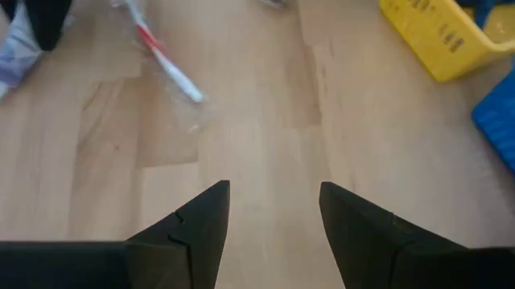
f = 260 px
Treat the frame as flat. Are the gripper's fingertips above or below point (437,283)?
above

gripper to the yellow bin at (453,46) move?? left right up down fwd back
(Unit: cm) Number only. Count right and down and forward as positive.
[11.7, -5.7, 8.3]

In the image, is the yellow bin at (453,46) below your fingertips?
no

